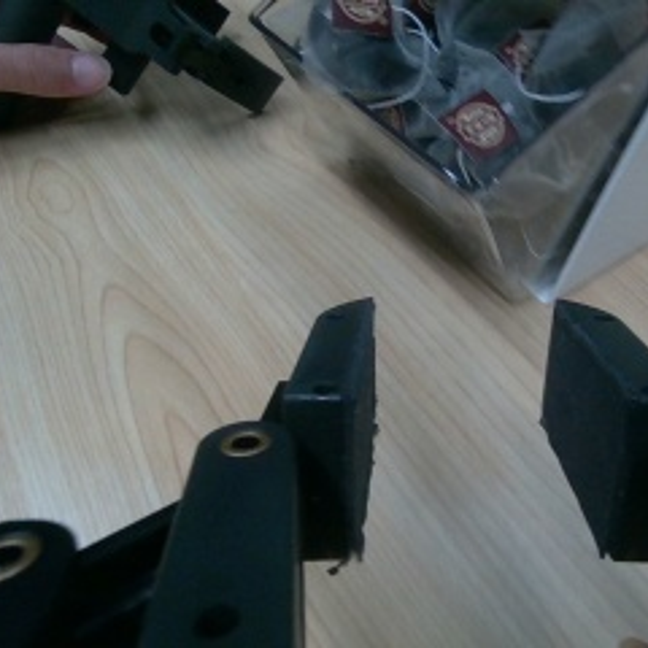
A gripper closing on the red tag at column 479, row 125 needs an opening of about 0.6 inches.
